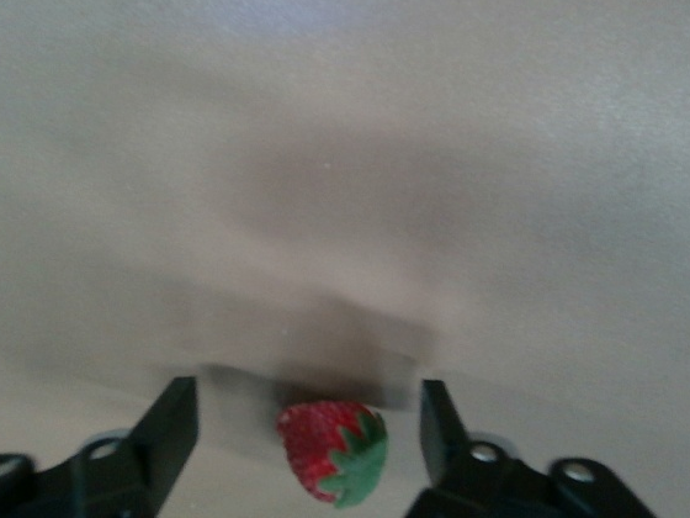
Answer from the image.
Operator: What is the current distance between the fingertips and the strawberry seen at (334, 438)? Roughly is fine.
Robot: 1 inch.
